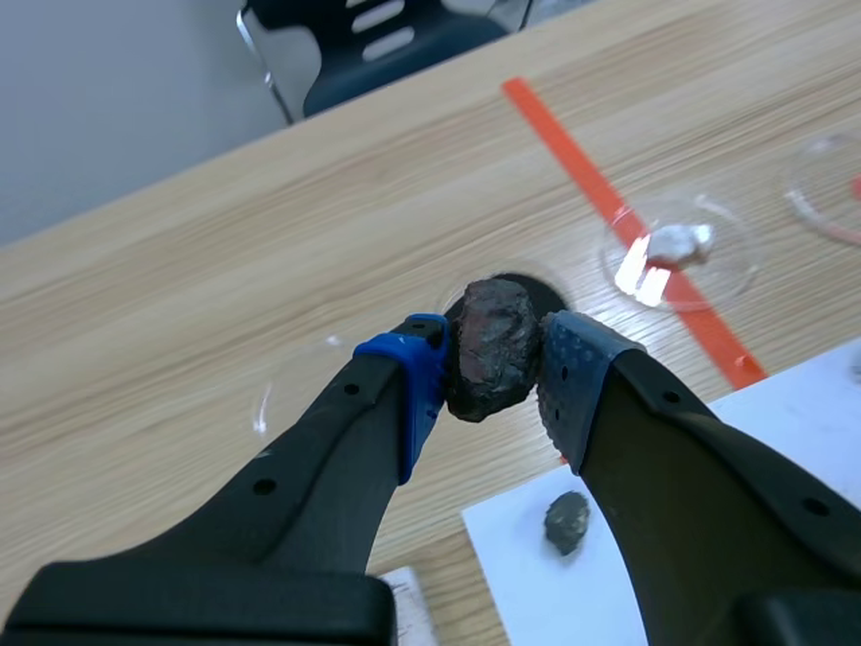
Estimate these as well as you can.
Input: width of the brownish-grey mineral at pixel (494, 370)? (in mm)
Output: about 20 millimeters
Input: wondering how long the brownish-grey mineral at pixel (494, 370) is
(in mm)
Output: about 33 millimeters
